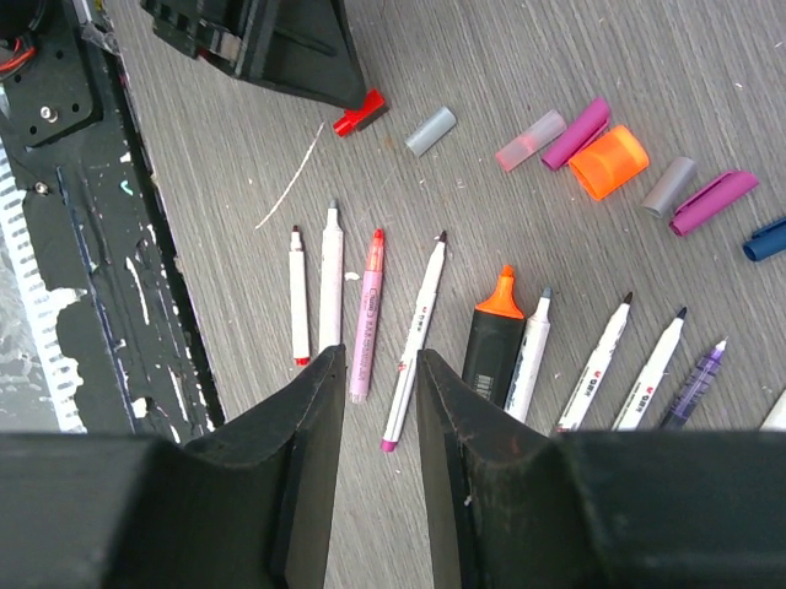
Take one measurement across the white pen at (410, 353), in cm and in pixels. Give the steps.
Physical span ≈ 13.4 cm
Opposite edges: (386, 450), (442, 233)
Span in pixels = √((442 − 386)² + (450 − 233)²) = 224 px
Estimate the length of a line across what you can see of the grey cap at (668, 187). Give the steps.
Physical span ≈ 3.2 cm
Opposite edges: (649, 213), (690, 159)
Span in pixels = √((690 − 649)² + (213 − 159)²) = 68 px
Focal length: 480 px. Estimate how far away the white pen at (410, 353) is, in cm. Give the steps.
Distance from the camera = focal length × physical span / span in pixels = 480 × 13.4 / 224 = 28.7 cm
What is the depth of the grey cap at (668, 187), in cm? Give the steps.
Distance from the camera = focal length × physical span / span in pixels = 480 × 3.2 / 68 = 22.6 cm
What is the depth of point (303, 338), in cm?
30.4
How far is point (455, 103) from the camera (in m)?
0.279
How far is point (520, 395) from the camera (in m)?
0.268
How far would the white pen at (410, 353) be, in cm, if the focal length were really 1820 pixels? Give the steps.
Distance from the camera = focal length × physical span / span in pixels = 1820 × 13.4 / 224 = 108.9 cm
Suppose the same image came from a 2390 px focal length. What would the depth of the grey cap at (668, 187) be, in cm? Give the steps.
Distance from the camera = focal length × physical span / span in pixels = 2390 × 3.2 / 68 = 112.5 cm
